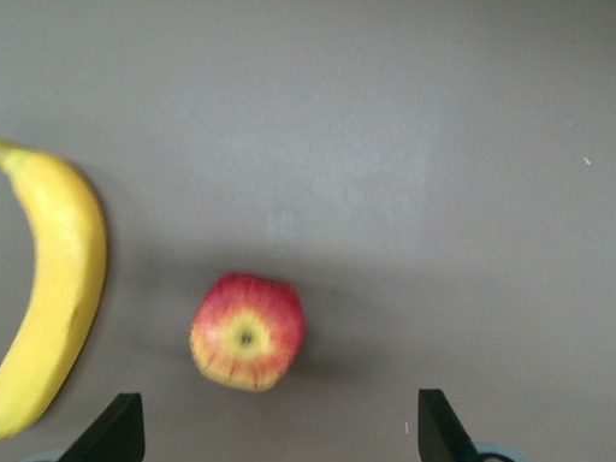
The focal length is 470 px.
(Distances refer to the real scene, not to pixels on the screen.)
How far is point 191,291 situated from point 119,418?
0.189 metres

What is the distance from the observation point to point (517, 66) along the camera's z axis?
314 millimetres

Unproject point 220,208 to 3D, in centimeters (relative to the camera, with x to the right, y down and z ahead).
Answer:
(-5.9, -1.5, 31.7)

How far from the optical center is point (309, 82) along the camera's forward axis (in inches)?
12.30

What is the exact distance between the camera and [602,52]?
31.5cm

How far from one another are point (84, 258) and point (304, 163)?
0.152 metres

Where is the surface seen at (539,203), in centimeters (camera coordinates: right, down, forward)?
(16.1, -1.9, 32.0)

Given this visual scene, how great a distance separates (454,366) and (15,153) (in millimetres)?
324

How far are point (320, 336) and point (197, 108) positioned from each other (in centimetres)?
17.5

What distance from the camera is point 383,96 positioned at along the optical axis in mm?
314

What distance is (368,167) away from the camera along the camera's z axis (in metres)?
0.316

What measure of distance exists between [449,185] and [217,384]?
0.210 meters

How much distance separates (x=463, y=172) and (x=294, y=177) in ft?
0.381

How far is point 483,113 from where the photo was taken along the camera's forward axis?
1.035 feet

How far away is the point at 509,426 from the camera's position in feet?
1.077

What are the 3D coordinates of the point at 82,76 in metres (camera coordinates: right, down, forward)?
(-0.151, -0.103, 0.310)

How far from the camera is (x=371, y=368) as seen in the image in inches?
12.76

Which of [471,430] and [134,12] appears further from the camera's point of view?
[471,430]

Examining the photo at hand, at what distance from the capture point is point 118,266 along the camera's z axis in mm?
318
